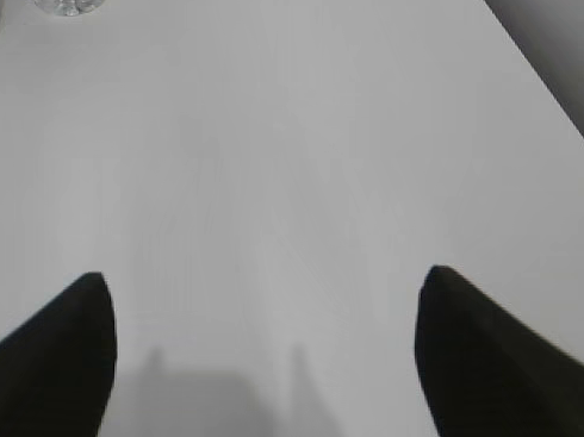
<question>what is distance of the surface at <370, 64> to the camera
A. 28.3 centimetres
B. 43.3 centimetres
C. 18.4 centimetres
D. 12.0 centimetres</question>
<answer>B.</answer>
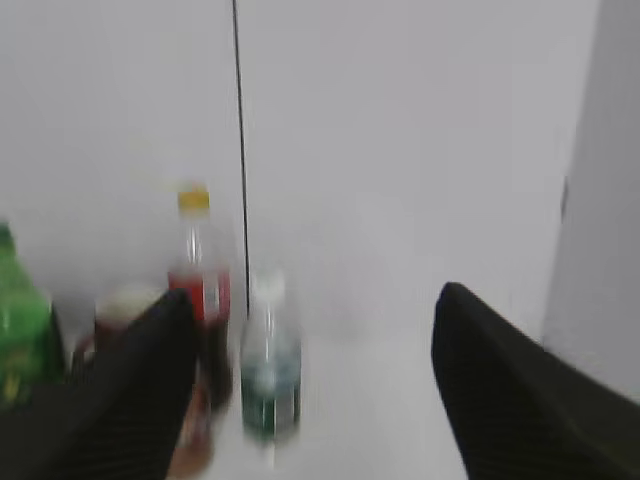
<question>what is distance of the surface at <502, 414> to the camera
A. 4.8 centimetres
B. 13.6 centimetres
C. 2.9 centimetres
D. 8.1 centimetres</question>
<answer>D.</answer>
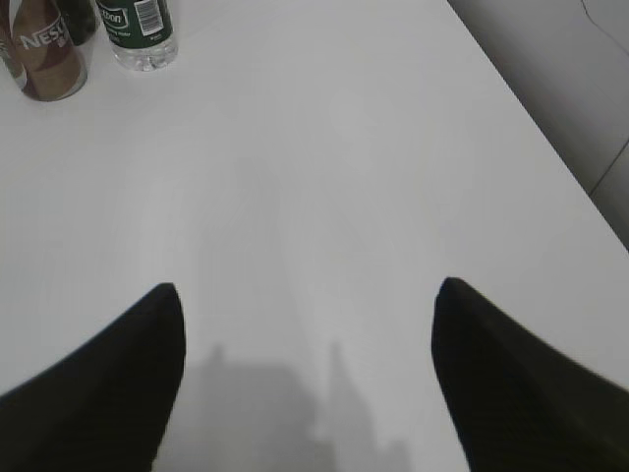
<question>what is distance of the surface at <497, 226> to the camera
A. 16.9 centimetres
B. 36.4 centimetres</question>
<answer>B.</answer>
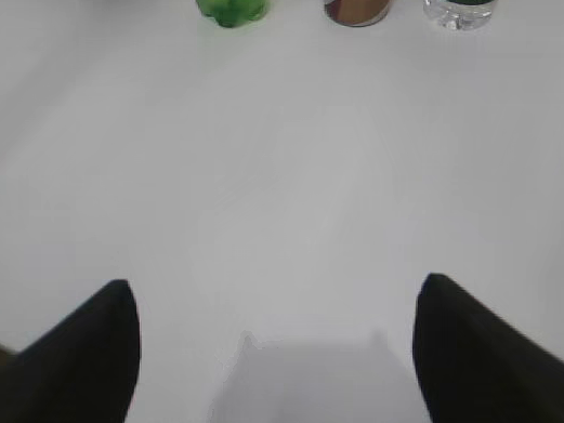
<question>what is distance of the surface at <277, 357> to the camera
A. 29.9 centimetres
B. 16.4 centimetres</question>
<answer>A.</answer>
